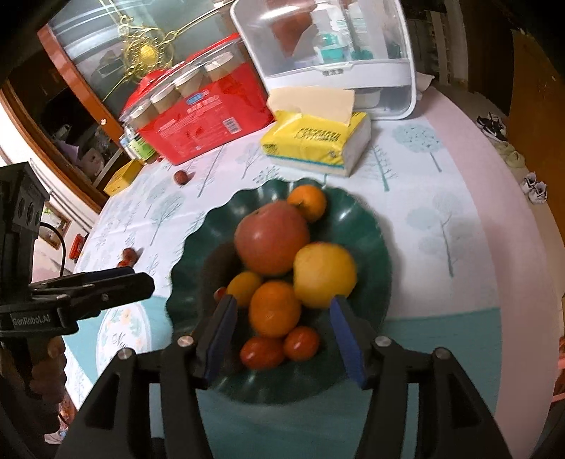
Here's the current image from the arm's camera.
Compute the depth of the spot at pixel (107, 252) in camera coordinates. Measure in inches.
16.4 in
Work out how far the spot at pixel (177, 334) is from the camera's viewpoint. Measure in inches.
7.8 in
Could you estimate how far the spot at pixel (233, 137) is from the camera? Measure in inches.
16.6 in
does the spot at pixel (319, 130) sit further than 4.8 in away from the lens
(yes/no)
yes
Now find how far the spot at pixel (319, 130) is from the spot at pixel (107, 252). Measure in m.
0.549 m
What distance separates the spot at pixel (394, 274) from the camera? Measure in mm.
180 mm
